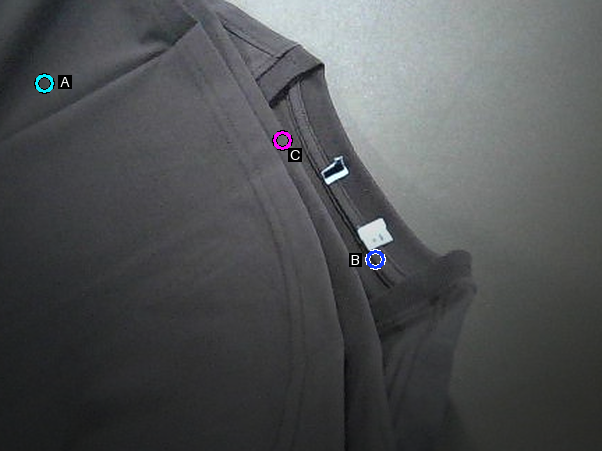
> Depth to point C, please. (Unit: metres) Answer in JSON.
{"result_m": 0.347}
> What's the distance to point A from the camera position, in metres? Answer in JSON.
{"result_m": 0.382}
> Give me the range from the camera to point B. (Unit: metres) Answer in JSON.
{"result_m": 0.323}
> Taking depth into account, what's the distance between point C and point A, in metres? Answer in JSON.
{"result_m": 0.154}
